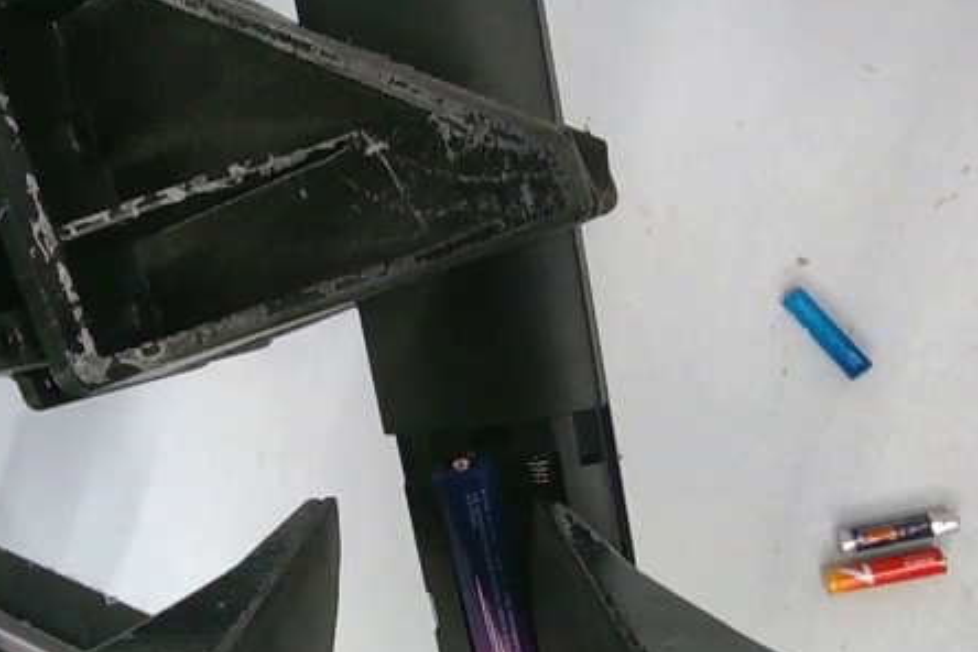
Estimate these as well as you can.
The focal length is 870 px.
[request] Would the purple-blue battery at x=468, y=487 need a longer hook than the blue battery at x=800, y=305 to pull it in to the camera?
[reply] No.
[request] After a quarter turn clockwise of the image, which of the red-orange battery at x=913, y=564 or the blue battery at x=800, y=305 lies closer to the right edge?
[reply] The blue battery.
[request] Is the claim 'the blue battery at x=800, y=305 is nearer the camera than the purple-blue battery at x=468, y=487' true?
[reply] No.
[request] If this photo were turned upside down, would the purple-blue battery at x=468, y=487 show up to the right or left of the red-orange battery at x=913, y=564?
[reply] Right.
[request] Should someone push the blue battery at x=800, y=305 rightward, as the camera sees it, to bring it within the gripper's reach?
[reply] No.
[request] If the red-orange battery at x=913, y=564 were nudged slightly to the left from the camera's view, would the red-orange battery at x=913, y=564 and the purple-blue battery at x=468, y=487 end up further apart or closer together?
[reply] Closer together.
